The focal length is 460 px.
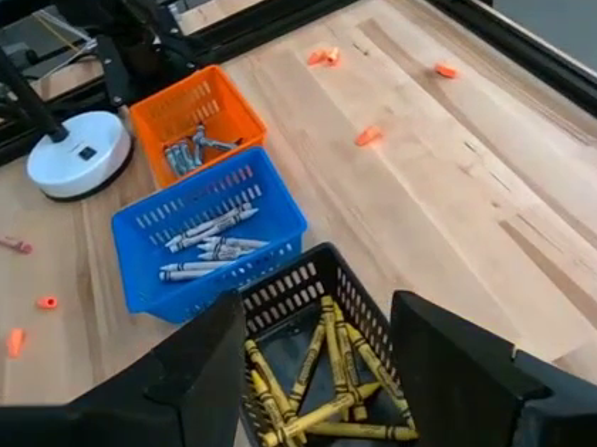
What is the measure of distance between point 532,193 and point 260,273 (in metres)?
0.24

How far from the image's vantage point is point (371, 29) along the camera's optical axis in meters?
0.60

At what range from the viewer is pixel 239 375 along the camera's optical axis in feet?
0.30

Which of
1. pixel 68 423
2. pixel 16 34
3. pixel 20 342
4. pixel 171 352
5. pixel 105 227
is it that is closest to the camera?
pixel 68 423

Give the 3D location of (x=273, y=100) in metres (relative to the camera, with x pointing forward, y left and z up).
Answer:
(0.557, 0.030, 0.149)

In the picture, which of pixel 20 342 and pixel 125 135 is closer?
pixel 20 342

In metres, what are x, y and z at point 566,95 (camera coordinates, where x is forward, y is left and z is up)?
(0.453, -0.258, 0.123)

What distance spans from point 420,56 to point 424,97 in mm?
74

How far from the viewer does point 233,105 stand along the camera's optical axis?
0.50 metres

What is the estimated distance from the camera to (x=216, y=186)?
0.43 meters

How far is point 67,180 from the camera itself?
1.664 ft

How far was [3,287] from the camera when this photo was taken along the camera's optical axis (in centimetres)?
46.9

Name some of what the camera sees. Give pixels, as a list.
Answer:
- black mesh basket [302, 295]

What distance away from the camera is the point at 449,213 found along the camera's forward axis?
405mm

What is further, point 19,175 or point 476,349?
point 19,175

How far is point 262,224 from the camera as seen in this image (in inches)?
17.29

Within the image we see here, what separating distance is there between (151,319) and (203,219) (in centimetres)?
10.7

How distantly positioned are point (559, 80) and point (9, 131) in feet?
2.20
